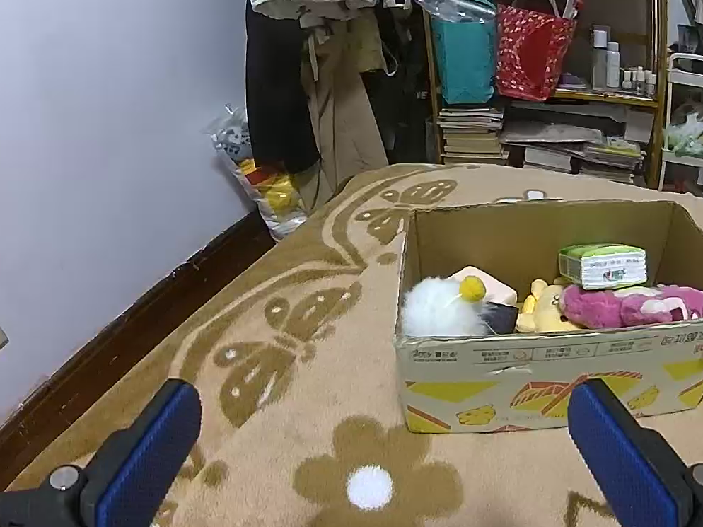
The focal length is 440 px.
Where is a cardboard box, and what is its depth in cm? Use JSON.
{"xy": [503, 380], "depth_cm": 25.7}
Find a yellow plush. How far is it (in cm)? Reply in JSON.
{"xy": [538, 317], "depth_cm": 31.7}
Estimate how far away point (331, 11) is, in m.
1.009
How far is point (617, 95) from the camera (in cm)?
103.6
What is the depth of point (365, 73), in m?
1.217
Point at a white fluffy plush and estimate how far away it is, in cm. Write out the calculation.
Position in the image: (436, 310)
Edge pixels: (403, 308), (480, 306)
Span in pixels = √((480 - 403)² + (308 - 306)²) = 77 px
True span ≈ 4.7 cm
Depth = focal length · true span / span in pixels = 440 · 4.7 / 77 = 26.9 cm
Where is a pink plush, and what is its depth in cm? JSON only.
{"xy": [632, 307], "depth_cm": 25.6}
